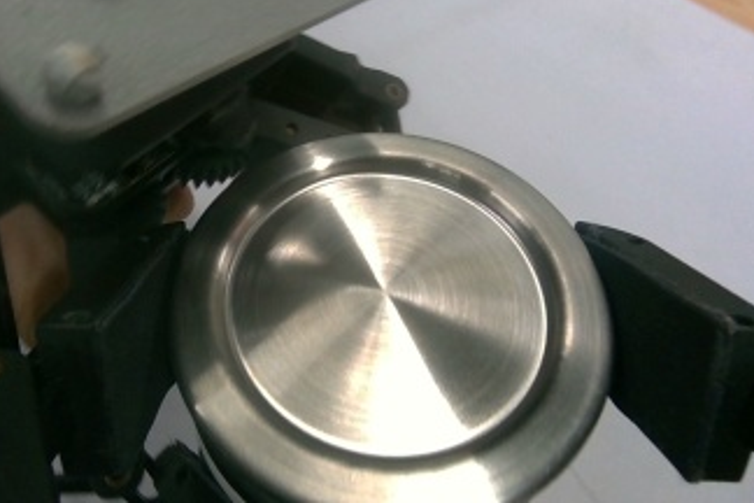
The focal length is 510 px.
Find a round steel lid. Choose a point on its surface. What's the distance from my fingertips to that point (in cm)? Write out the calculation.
Where the fingertips would meet: at (371, 252), depth ≈ 11.2 cm
Round steel lid: at (392, 331), depth ≈ 7.4 cm
Forward = object depth − fingertip depth = 7.4 − 11.2 = -3.8 cm
Right of the fingertips ≈ 0.0 cm
Down from the fingertips ≈ 0.9 cm
Total distance = √(forward² + right² + down²) = √((-3.8)² + 0.0² + 0.9²) = 3.9 cm
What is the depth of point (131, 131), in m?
0.090
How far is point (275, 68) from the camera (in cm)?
12.8
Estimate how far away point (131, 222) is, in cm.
10.5
